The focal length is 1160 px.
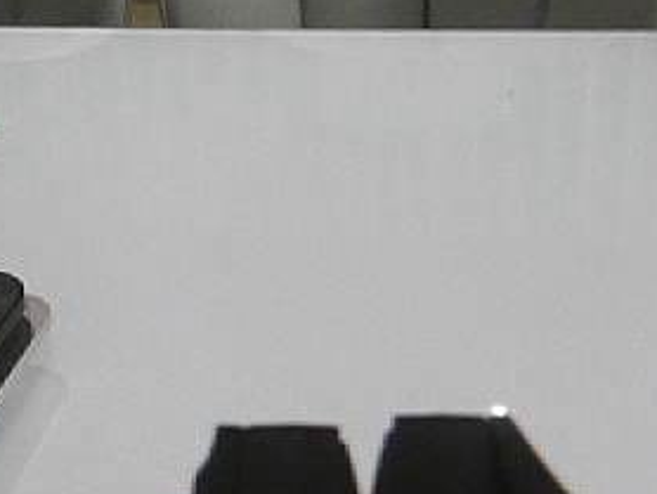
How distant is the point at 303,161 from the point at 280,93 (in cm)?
11.1

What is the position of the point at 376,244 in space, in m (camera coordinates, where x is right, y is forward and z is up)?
(0.024, 0.567, 0.001)

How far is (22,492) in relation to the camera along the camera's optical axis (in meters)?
0.411

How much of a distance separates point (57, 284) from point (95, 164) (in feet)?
0.454

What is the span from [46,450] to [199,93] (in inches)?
14.64

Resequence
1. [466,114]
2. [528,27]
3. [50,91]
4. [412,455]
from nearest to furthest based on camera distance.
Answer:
1. [412,455]
2. [466,114]
3. [50,91]
4. [528,27]

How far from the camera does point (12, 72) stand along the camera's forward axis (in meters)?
0.807

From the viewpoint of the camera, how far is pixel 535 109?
0.716 meters

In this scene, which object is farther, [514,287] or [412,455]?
[514,287]

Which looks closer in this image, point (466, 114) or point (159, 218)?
point (159, 218)

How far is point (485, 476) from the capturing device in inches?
4.52

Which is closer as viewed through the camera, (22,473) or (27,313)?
(22,473)

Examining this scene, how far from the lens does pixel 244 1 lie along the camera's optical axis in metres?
1.100

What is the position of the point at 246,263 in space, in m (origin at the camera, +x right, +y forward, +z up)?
(-0.039, 0.553, -0.008)

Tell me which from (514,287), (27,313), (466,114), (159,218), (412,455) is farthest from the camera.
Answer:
(466,114)

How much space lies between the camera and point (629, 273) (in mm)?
537

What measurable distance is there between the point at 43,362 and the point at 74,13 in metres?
0.676

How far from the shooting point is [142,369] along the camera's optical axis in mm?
477

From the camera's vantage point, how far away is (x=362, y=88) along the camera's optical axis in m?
0.758

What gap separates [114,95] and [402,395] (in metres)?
0.380

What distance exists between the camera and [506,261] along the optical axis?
549 millimetres

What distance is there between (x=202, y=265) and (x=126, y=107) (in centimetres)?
22.3

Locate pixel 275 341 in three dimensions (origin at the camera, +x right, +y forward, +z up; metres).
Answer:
(-0.022, 0.493, -0.040)
